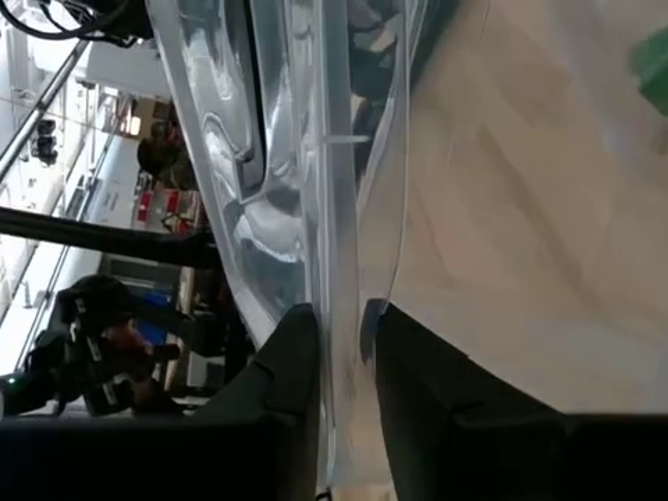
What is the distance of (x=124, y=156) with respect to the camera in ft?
13.302

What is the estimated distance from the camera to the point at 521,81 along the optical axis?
1.238ft

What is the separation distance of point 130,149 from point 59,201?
79.0 cm

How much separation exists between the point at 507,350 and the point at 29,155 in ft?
14.971

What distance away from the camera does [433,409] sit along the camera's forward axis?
6.5cm

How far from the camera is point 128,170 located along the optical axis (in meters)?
4.079

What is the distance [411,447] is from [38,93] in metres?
4.833

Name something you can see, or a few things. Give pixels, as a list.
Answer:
- lid (333, 181)

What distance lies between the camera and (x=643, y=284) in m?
0.256

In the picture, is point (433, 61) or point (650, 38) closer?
point (650, 38)

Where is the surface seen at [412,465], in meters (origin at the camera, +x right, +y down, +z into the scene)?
(0.013, 0.035, 0.074)

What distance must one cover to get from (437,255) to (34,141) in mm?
4455

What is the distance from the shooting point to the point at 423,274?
457mm

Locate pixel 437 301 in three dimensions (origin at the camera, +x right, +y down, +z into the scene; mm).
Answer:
(95, 47, 427)

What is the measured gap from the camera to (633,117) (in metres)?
0.280

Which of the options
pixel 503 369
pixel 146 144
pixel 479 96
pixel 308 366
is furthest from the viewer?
pixel 146 144

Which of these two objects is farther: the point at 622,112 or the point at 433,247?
the point at 433,247

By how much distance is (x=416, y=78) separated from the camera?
550mm
